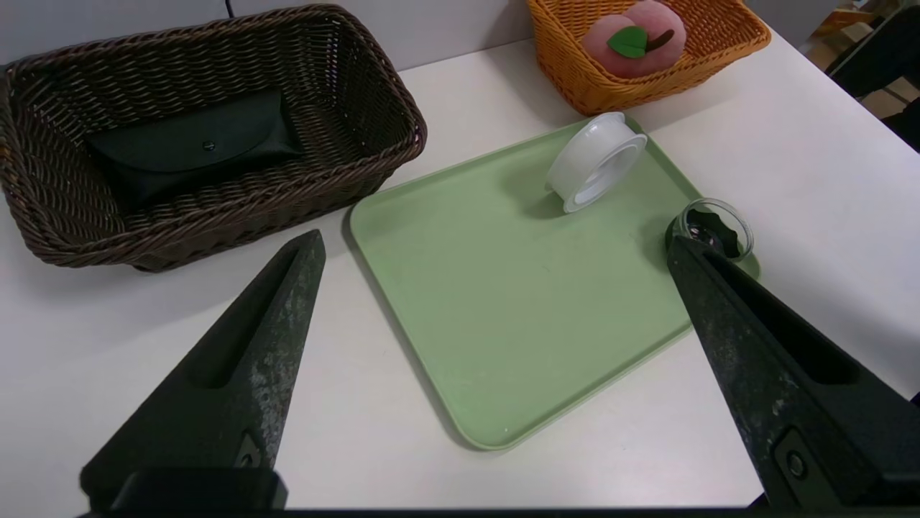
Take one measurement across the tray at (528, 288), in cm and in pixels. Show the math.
Real size ~ 27.2 cm
Edges: (494, 152), (613, 380)
Apparent size = sqrt((613 - 494)**2 + (380 - 152)**2) = 257 px
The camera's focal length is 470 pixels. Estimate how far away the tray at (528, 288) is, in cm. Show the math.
Distance from the camera = focal length * real size / apparent size = 470 * 27.2 / 257 = 49.7 cm
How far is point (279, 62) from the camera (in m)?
0.46
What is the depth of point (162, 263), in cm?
39.1
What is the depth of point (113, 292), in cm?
39.5
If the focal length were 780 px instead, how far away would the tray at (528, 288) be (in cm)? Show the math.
Distance from the camera = focal length * real size / apparent size = 780 * 27.2 / 257 = 82.6 cm
